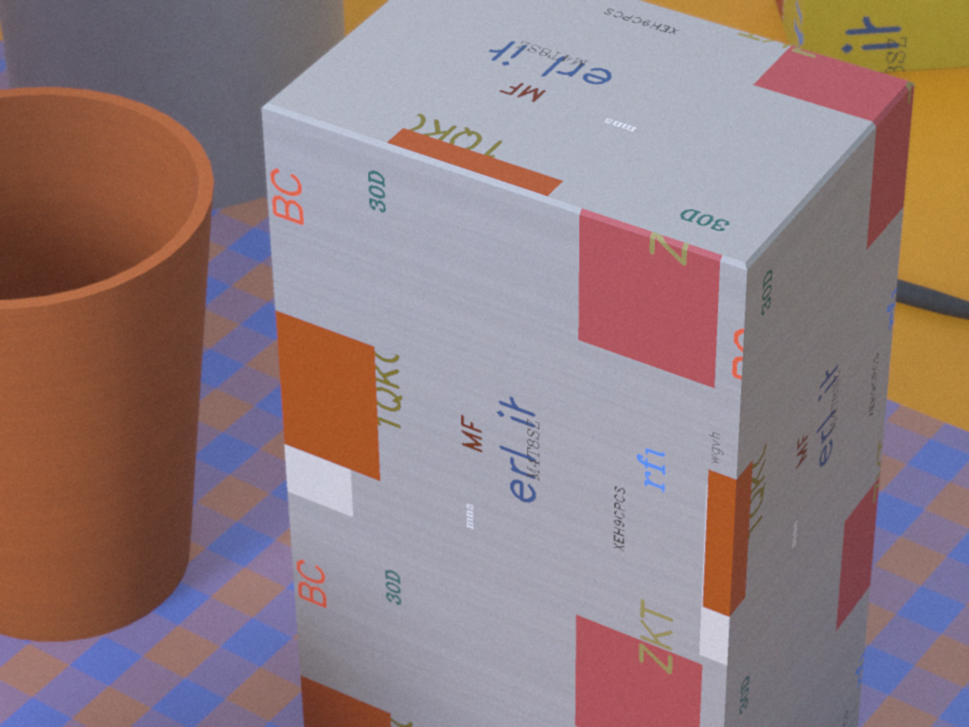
Between the point at (249,81) and the point at (746,423), the greater distance from the camera belongs to the point at (249,81).
Seen from the camera, the point at (67,394) lies at a depth of six hundred twelve millimetres.
In camera coordinates, the point at (567,466) has a depth of five hundred forty-six millimetres.
